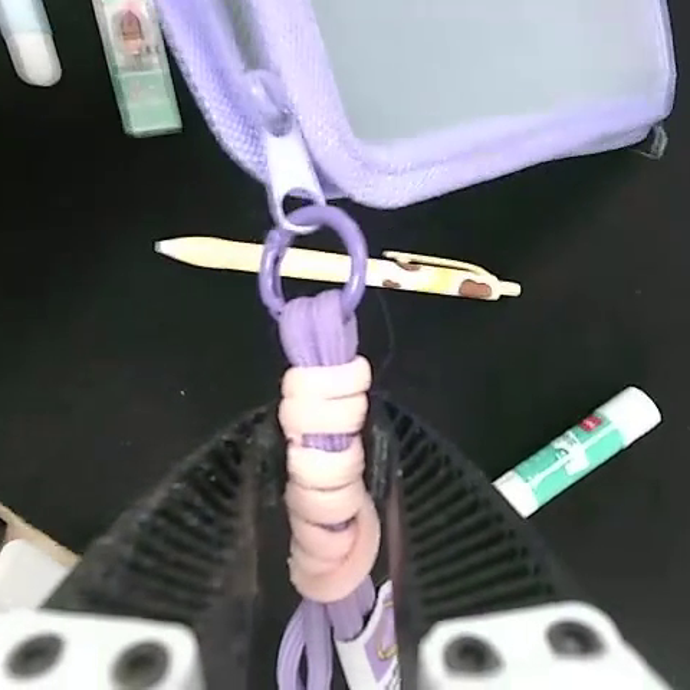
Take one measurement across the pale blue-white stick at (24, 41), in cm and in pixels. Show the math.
Physical span ≈ 1.5 cm
Edges: (7, 47), (52, 33)
Span in pixels = sqrt((52 - 7)^2 + (47 - 33)^2) = 47 px
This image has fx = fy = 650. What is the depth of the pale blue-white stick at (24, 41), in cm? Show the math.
Distance from the camera = focal length * physical span / span in pixels = 650 * 1.5 / 47 = 20.7 cm
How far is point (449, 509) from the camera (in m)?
0.102
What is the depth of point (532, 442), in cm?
30.1
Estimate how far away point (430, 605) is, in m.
0.087
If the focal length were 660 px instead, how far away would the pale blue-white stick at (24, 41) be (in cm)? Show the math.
Distance from the camera = focal length * physical span / span in pixels = 660 * 1.5 / 47 = 21.1 cm
